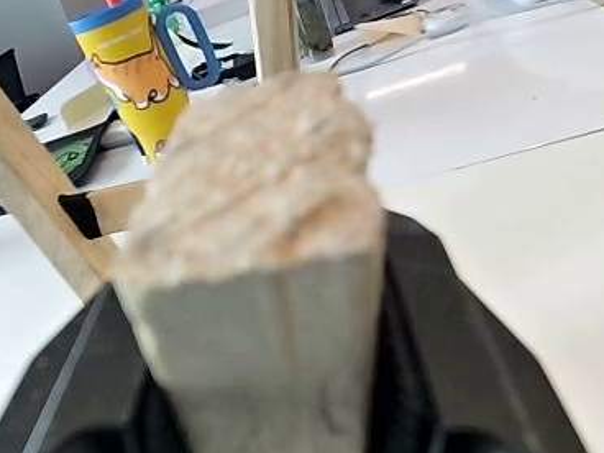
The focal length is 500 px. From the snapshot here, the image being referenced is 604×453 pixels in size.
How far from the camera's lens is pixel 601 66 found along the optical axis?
48.6cm

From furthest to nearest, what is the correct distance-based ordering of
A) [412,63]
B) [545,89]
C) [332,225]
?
1. [412,63]
2. [545,89]
3. [332,225]

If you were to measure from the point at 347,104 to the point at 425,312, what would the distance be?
1.25 inches

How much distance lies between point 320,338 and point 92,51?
1.778 feet

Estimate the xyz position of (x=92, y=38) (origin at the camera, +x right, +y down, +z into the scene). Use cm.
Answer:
(-21.9, -19.7, 50.0)

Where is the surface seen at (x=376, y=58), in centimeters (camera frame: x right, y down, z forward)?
(10.6, -24.0, 70.7)

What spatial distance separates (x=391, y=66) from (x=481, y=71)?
137 mm

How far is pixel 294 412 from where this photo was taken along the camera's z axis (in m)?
0.067

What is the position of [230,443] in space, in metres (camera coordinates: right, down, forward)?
(-0.010, 0.030, 0.071)

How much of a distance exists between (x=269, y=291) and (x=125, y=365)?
22 mm

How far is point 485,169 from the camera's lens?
0.416 m

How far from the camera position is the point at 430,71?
611 mm

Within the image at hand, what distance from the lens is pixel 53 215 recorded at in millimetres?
158

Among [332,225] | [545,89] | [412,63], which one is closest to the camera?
[332,225]

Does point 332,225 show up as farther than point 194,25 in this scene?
No

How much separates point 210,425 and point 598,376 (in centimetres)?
24.7

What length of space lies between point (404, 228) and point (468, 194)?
0.340 meters

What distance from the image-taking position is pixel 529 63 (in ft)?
1.766

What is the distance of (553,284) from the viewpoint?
1.005 feet

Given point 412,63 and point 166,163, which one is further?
point 412,63

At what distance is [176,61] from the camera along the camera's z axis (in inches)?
22.07

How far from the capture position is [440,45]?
66.5 cm

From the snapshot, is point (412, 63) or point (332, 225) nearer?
point (332, 225)
